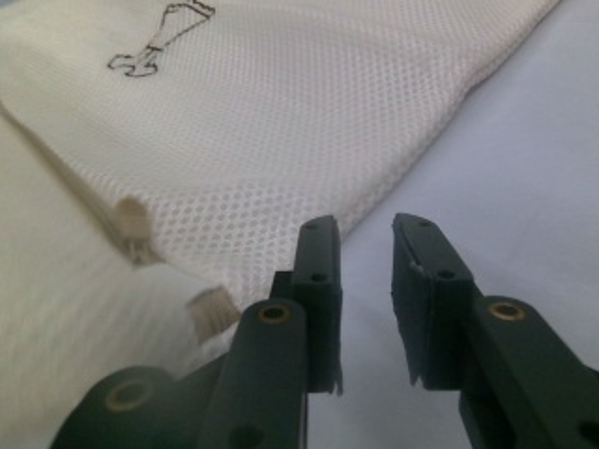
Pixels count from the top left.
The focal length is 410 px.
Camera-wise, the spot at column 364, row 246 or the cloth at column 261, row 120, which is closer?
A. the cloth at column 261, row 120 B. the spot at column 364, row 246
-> B
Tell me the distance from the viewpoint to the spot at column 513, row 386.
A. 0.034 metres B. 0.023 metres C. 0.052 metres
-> C
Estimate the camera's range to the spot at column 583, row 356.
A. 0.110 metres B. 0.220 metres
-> A
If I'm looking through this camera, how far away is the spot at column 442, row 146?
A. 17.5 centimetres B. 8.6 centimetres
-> A
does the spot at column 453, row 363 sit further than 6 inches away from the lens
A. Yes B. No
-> B
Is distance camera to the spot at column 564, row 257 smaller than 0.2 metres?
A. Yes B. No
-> A
